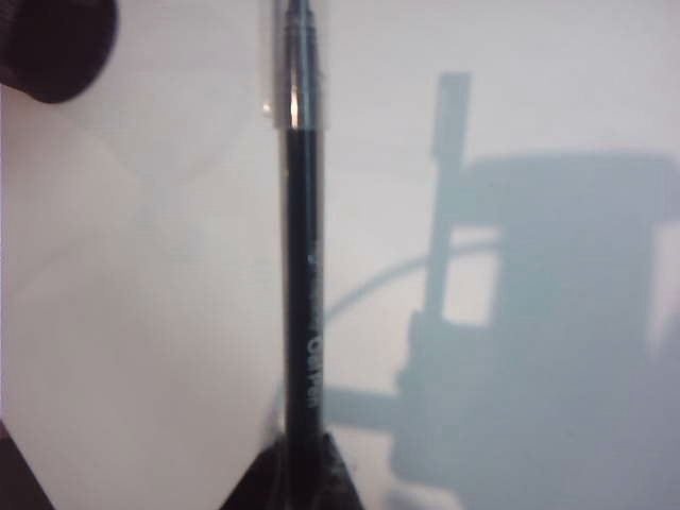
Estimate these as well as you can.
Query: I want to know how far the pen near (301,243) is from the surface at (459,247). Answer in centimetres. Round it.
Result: 12
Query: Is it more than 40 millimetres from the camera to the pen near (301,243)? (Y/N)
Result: Y
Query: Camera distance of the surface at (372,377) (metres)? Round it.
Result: 0.21
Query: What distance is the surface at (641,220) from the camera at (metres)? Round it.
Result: 0.18
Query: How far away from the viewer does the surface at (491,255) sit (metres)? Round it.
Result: 0.19
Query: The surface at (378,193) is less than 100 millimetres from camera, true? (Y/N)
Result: N
